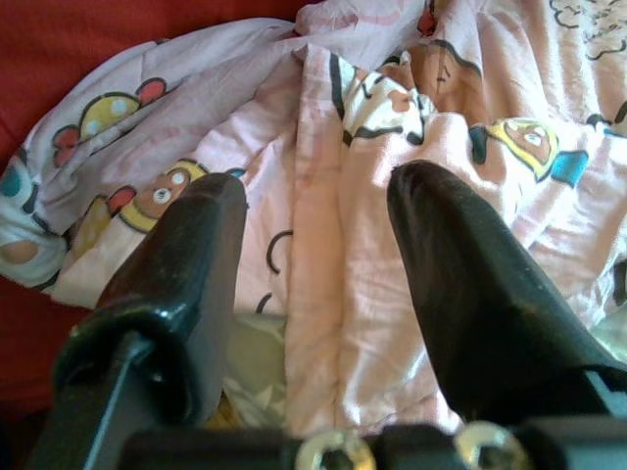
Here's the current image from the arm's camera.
Tell me the distance from the camera to the surface at (344, 122). Measure in centimetres. Answer in a sentence.

The distance between the lens and the surface at (344, 122) is 34.6 centimetres.

Please give distance of the surface at (414, 171) from the surface at (278, 113). Measure in centimetres. Answer in a sentence.

Taking depth into account, the surface at (414, 171) and the surface at (278, 113) are 29.9 centimetres apart.

Which one is farther, camera-wise: the surface at (414, 171) or the surface at (360, 162)? Answer in a sentence.

Of the pair the surface at (414, 171) and the surface at (360, 162), the one farther out is the surface at (360, 162).

Given the surface at (67, 158) and the surface at (551, 107), return the one farther from the camera. Answer in a sentence.

Out of the surface at (67, 158) and the surface at (551, 107), the one further from the camera is the surface at (551, 107).

Estimate the distance that separates the surface at (67, 158) and the surface at (290, 343). Measure in centimetres. Answer in a sentence.

The surface at (67, 158) and the surface at (290, 343) are 27.0 centimetres apart.

Tell me the distance between the surface at (360, 162) and the surface at (551, 107). Measure in centimetres. Reply in plain English.

Straight-line distance, the surface at (360, 162) to the surface at (551, 107): 26.7 centimetres.

Depth-wise, which is further back, the surface at (278, 113) or the surface at (290, 343)? Answer in a sentence.

Out of the surface at (278, 113) and the surface at (290, 343), the one further from the camera is the surface at (278, 113).

